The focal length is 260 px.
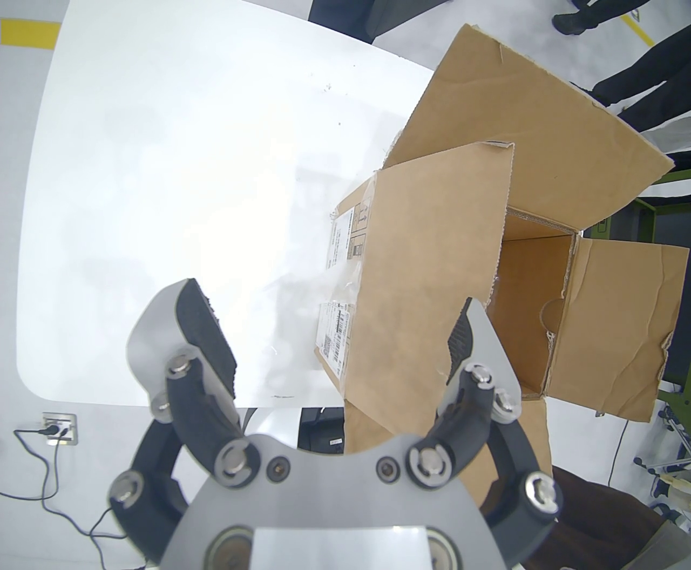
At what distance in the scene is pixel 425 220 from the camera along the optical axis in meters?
0.172

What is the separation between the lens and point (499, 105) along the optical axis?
0.631 ft

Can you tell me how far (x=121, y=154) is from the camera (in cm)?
32.1

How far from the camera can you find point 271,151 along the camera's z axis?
0.372 metres

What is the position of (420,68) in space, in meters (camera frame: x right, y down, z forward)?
(0.145, -0.375, 0.419)

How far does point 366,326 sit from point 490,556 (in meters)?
0.173

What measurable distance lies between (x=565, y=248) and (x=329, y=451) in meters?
0.835

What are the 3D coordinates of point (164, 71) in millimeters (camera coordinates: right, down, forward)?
(-231, -293, 324)

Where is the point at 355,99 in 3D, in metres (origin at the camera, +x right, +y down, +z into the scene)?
(0.032, -0.299, 0.398)

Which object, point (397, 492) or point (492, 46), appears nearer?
point (397, 492)

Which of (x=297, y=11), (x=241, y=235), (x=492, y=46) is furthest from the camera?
(x=297, y=11)

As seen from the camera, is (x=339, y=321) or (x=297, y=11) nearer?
(x=339, y=321)

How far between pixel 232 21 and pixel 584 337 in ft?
2.147

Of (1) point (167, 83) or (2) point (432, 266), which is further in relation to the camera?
(1) point (167, 83)

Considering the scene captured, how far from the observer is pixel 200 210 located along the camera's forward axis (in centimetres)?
35.4

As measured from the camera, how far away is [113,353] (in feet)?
1.112

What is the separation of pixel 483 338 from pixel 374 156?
0.393 metres

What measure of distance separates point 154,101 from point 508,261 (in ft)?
1.896

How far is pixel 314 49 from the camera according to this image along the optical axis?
373 millimetres

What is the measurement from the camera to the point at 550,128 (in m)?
0.206

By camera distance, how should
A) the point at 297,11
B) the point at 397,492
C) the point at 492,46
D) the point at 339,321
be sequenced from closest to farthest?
1. the point at 397,492
2. the point at 492,46
3. the point at 339,321
4. the point at 297,11

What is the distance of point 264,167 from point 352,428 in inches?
13.95

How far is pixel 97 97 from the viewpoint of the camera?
306 mm
